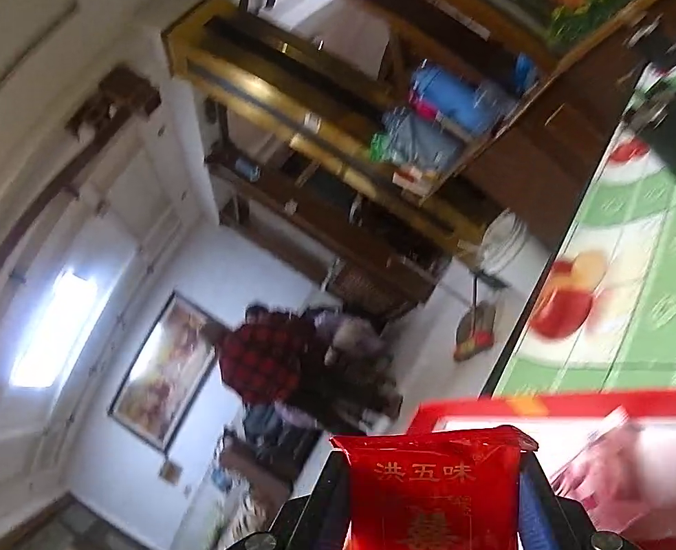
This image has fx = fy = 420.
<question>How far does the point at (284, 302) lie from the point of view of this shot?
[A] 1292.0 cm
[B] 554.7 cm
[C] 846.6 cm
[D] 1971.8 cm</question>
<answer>B</answer>
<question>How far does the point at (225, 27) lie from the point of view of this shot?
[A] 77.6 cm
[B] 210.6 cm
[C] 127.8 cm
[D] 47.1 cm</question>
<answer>B</answer>
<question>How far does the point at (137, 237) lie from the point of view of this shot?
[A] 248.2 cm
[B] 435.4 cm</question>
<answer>B</answer>
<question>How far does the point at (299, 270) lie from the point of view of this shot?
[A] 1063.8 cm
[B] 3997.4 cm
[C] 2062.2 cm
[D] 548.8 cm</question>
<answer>D</answer>
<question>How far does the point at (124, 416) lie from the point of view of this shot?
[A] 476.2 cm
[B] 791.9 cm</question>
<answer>A</answer>
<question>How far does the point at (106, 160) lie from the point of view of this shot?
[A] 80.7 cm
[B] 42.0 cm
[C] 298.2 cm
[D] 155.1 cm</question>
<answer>C</answer>
